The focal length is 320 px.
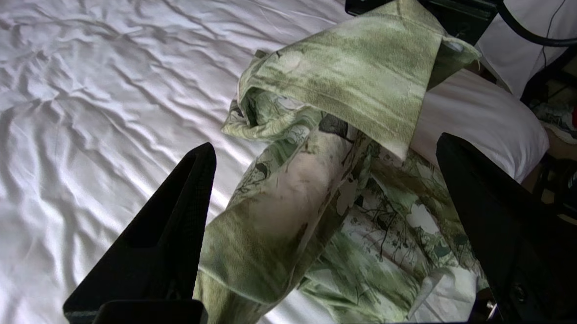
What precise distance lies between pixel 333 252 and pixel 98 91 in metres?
0.459

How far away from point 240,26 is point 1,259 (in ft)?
1.709

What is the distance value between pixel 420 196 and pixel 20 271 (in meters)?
0.533

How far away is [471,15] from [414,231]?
305mm

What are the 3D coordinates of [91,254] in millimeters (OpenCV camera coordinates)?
(-247, 117, 400)

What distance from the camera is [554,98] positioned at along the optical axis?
134.8 cm

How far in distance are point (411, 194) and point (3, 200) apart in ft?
1.859

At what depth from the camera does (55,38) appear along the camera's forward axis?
577 millimetres

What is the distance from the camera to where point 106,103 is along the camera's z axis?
520mm

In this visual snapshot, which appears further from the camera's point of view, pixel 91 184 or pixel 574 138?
pixel 574 138

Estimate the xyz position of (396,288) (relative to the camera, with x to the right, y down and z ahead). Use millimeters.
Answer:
(127, 150, 370)

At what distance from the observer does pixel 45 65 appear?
1.803ft

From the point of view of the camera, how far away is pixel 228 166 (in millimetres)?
471

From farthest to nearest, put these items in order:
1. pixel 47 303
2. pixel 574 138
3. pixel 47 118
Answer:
pixel 574 138, pixel 47 118, pixel 47 303

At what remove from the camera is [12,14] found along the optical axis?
0.595 metres

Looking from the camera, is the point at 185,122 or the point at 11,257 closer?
the point at 11,257

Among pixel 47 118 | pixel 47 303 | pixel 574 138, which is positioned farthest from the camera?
pixel 574 138

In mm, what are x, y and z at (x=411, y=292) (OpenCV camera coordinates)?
(150, 160, 382)

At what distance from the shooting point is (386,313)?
35.9cm

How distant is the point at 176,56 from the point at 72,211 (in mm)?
312

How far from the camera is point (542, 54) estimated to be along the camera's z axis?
1009 mm

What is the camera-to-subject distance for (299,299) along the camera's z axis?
15.55 inches
